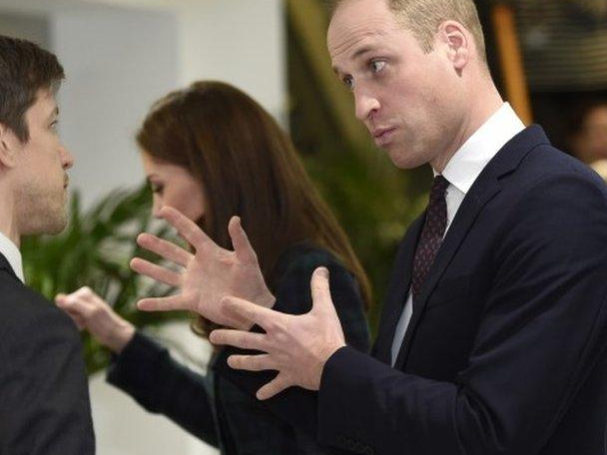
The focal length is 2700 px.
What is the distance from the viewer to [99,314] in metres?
6.08

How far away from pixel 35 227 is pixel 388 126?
2.06 ft

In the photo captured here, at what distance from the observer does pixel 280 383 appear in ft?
13.7

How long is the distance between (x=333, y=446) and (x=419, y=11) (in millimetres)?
692

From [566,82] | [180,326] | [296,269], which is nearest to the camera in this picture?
[296,269]

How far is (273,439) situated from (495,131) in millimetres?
1307

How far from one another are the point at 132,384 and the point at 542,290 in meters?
2.45

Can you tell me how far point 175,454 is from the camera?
1106 centimetres

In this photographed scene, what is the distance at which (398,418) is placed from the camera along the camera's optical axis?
12.7 ft

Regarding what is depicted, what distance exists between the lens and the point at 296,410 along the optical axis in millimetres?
4481

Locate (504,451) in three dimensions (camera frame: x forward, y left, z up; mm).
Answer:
(3754, -279, -311)

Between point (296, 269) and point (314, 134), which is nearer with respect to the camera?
point (296, 269)

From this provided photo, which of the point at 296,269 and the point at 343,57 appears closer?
the point at 343,57

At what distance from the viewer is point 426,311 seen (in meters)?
4.10

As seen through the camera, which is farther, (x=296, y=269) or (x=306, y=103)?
(x=306, y=103)

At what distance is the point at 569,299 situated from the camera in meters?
3.76

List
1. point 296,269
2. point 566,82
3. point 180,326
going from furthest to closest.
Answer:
point 566,82, point 180,326, point 296,269

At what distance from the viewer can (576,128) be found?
14.3 meters

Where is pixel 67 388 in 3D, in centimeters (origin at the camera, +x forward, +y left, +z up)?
(357, 31, -21)

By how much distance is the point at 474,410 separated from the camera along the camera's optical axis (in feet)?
12.4

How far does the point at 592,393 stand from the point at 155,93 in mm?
7252

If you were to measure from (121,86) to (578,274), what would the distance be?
759 cm

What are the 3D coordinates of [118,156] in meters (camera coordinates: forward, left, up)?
(11.25, 0.77, 0.30)
